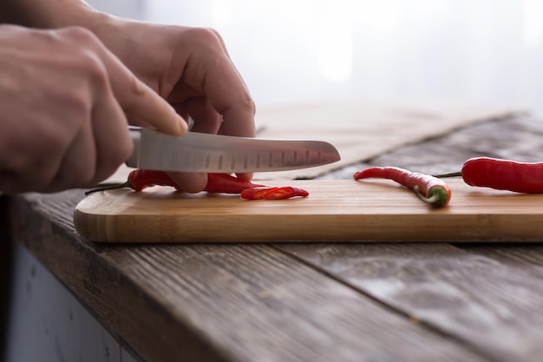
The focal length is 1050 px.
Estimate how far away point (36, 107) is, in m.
0.53
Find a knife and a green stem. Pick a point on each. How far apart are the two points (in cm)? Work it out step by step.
Knife: at (225, 152), depth ≈ 66.6 cm
Green stem: at (107, 187), depth ≈ 70.7 cm
Gap in the image plane ≈ 8.4 cm
Depth gap = 70.7 − 66.6 = 4.1 cm
Straight-line distance = √(gap in the image plane² + depth gap²) = √(8.4² + 4.1²) = 9.3 cm
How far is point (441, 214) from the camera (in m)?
0.62
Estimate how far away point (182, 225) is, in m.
0.63
